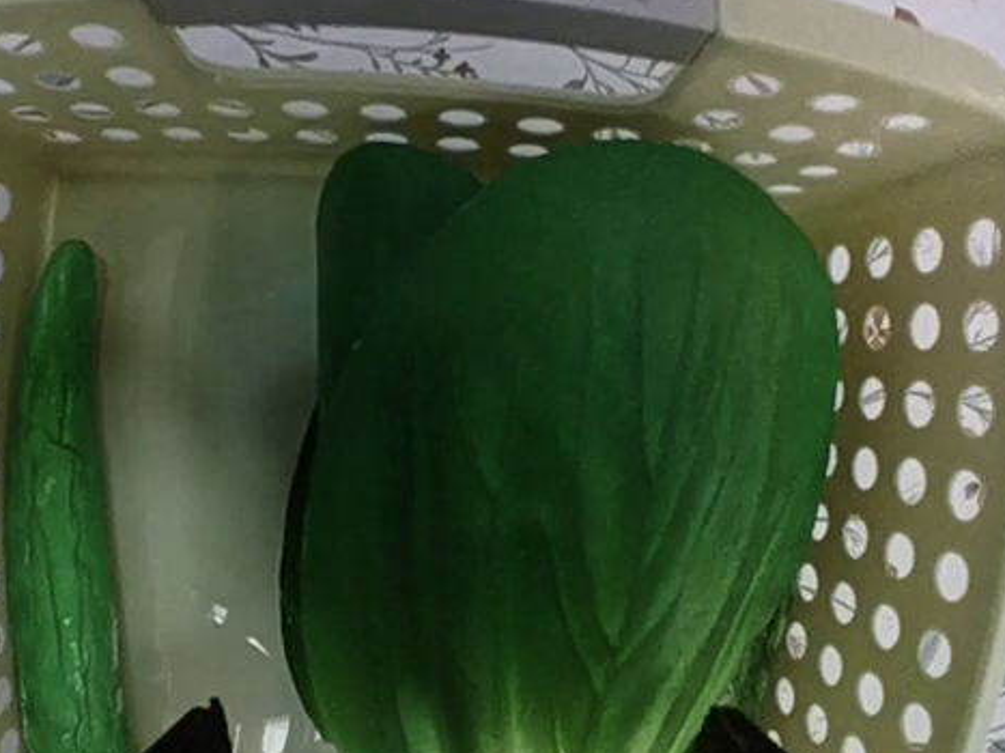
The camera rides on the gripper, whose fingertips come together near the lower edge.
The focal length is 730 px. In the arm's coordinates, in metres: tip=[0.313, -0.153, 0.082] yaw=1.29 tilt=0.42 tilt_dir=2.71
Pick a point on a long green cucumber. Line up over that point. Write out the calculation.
Long green cucumber: pixel (61, 564)
Where the gripper would land: (459, 701)
Gap right in the image ≈ -0.088 m
Gap up in the image ≈ 0.009 m
Image right, in the arm's axes = (cos(yaw), sin(yaw)) = (cos(1.29), sin(1.29)) = (0.277, 0.961)
Image up, in the arm's axes = (-sin(yaw), cos(yaw)) = (-0.961, 0.277)
Move = gap right × image right + gap up × image up = -0.088 × (0.277, 0.961) + 0.009 × (-0.961, 0.277) = (-0.033, -0.082) m
Target = tip + move = (0.313, -0.153) + (-0.033, -0.082) = (0.280, -0.235) m
Length of the move = √((-0.033)² + (-0.082)²) = 0.088 m
Lined up before the move (within 0.02 m)? 0.088 ≥ 0.02, so no
